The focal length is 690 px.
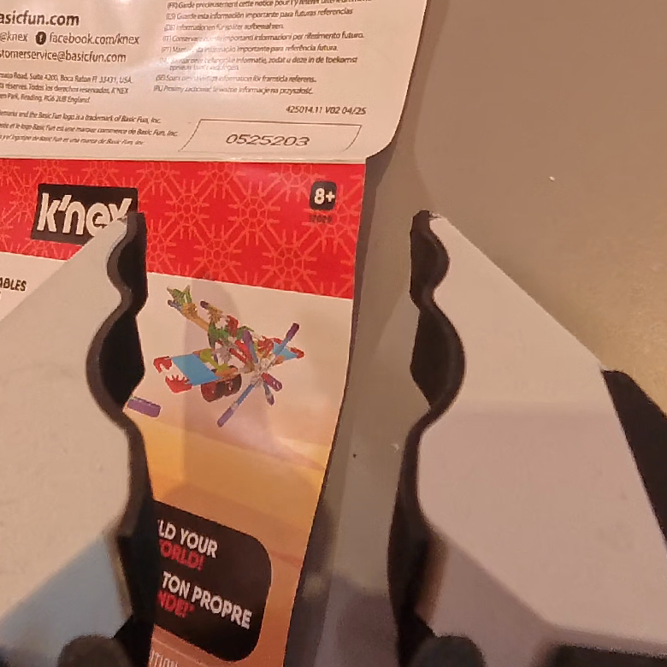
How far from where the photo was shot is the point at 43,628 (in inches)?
2.53

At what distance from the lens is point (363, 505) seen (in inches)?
6.36

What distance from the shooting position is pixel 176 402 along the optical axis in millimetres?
184

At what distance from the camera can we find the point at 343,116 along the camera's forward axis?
18.0cm

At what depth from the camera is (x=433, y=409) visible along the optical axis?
0.106 meters

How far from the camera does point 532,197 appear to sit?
15.9 centimetres
